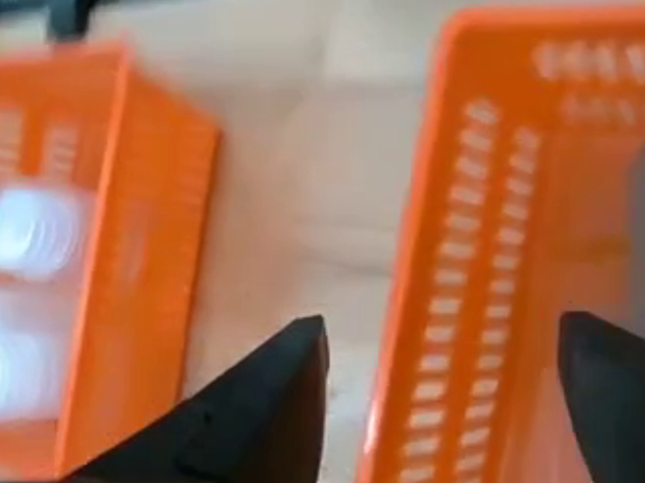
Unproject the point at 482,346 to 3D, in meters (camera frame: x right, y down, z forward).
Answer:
(0.044, 0.028, 0.175)

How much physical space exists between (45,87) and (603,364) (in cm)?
24.9

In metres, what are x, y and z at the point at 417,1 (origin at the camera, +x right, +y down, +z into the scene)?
(0.034, -0.086, 0.231)

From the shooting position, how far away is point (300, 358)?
0.287ft

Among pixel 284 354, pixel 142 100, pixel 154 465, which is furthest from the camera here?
pixel 142 100

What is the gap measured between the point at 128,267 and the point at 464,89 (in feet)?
0.449

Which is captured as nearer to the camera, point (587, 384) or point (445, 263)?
point (587, 384)

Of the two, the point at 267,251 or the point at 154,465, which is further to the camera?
the point at 267,251

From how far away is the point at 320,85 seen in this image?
9.95 inches

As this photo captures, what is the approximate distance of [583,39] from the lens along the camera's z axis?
0.141 metres

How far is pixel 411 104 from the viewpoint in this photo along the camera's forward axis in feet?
0.746

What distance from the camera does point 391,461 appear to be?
0.155 metres

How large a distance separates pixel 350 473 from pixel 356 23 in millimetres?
163

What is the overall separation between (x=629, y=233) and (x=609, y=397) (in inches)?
4.08

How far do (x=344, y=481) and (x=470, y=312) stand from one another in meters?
0.089

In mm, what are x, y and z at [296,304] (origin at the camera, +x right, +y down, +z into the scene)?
(-9, 23, 247)

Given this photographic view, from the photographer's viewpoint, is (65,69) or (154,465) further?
(65,69)

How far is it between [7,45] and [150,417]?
0.840 feet

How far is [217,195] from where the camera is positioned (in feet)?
0.910

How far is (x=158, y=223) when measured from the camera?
246 millimetres

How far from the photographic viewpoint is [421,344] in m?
0.157

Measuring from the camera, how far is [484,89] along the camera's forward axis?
0.159 m

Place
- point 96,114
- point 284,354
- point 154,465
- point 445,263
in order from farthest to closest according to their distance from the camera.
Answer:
1. point 96,114
2. point 445,263
3. point 284,354
4. point 154,465
